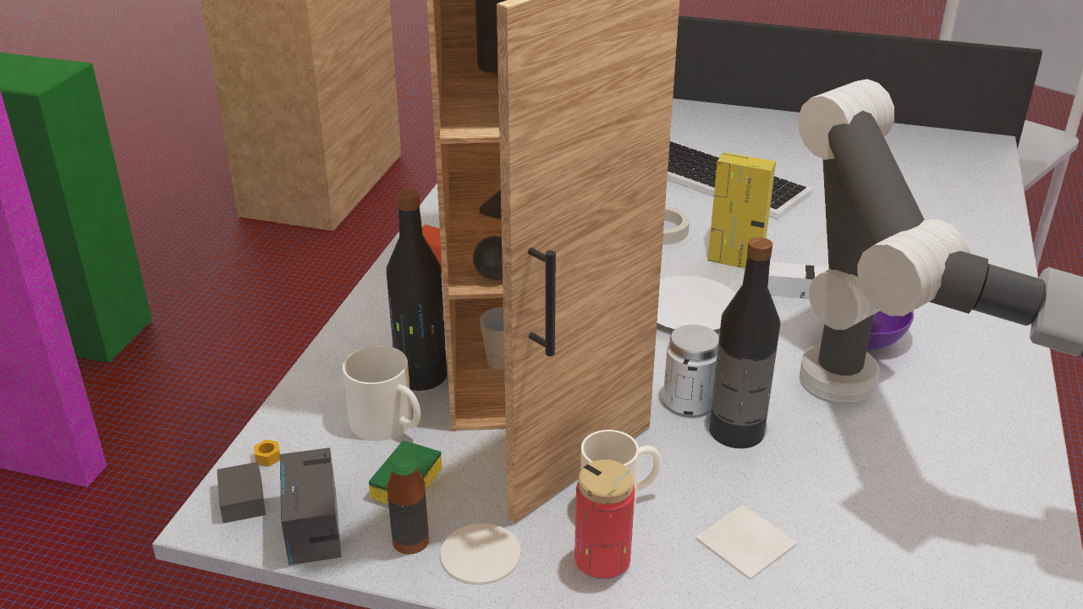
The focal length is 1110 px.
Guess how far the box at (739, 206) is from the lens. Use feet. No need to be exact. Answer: 6 ft
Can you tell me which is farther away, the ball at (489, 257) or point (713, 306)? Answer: point (713, 306)
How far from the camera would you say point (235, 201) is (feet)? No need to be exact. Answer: 11 ft
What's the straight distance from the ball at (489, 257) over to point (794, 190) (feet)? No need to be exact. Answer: 3 ft
